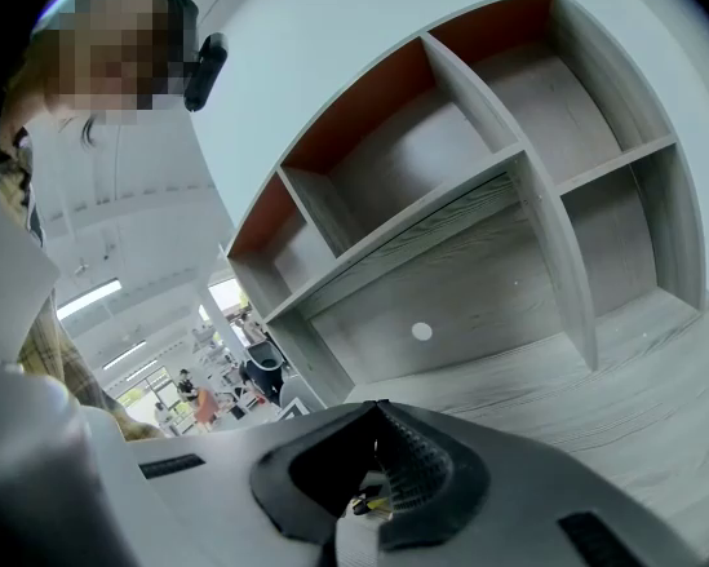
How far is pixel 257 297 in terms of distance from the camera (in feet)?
1.684

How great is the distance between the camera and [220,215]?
7.558 feet

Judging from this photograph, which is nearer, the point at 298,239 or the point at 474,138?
the point at 474,138

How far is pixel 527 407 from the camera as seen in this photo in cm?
19.0

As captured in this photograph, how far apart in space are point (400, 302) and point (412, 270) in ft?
0.273

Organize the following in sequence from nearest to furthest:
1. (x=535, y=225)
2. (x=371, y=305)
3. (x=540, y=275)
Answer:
(x=535, y=225) → (x=540, y=275) → (x=371, y=305)

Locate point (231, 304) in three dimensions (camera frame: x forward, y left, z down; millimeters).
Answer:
(3564, 2431, 364)

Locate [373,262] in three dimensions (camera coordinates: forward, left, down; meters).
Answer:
(0.416, -0.041, -0.045)

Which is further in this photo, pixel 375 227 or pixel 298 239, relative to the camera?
pixel 298 239

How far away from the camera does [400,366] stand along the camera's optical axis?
0.494m

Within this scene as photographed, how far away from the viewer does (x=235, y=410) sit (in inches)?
111.70

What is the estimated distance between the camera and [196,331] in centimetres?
323.4

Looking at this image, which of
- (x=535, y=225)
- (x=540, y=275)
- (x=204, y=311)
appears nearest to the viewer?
(x=535, y=225)

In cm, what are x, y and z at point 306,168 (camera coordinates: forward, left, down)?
(36.6, 9.9, -23.1)

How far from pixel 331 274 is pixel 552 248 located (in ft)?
1.234

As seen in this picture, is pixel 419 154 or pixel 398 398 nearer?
pixel 419 154

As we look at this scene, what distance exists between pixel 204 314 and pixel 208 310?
30.4cm

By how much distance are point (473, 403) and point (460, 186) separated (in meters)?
0.354

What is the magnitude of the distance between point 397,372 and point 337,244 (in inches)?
15.38

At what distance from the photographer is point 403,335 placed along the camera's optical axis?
45.9 cm

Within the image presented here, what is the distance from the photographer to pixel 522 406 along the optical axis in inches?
7.82

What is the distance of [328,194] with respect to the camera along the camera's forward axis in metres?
0.392

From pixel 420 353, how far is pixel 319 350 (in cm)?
30.4
